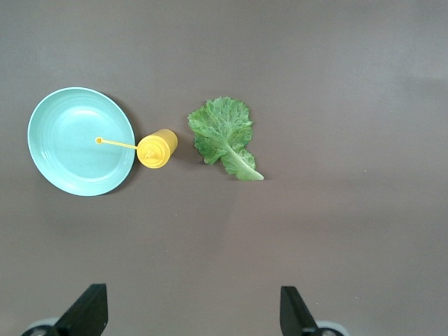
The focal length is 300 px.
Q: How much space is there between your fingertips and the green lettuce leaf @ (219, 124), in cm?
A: 40.9 cm
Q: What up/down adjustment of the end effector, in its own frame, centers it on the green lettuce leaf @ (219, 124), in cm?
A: up 12.5 cm
